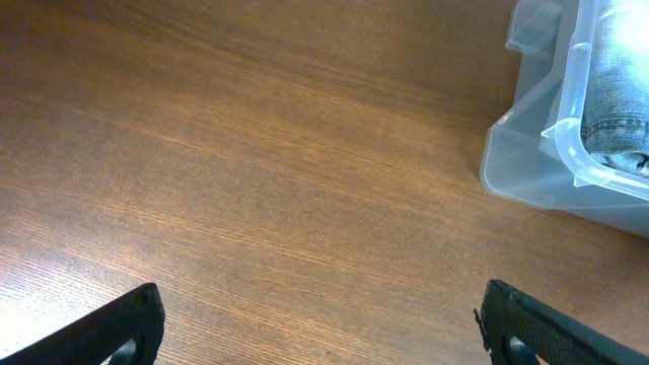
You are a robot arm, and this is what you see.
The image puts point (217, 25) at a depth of 14 inches.
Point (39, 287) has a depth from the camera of 11 inches.
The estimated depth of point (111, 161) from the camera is 12 inches.
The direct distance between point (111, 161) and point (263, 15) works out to 8 inches.
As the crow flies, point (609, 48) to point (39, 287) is 19 inches.
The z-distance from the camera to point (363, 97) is 13 inches.
